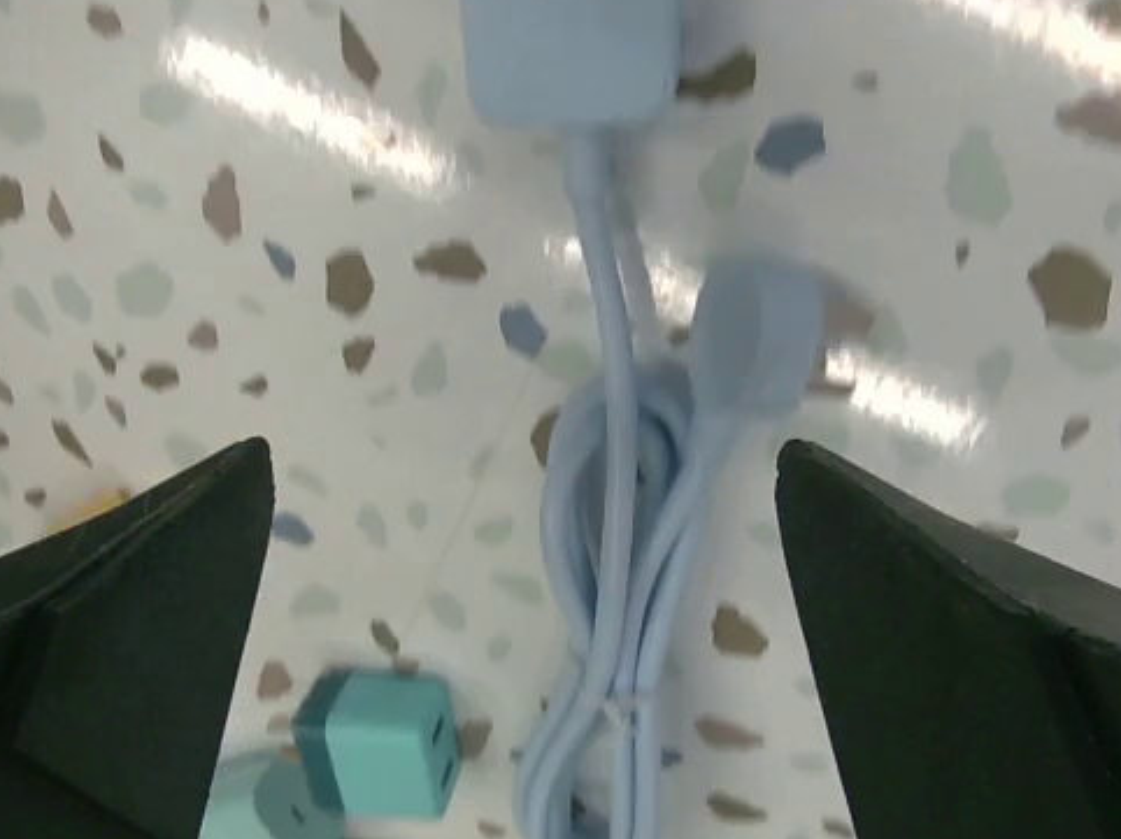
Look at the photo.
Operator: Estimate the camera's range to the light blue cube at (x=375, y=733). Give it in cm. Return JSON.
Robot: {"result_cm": 27.8}
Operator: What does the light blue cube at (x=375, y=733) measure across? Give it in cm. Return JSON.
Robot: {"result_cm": 5.1}
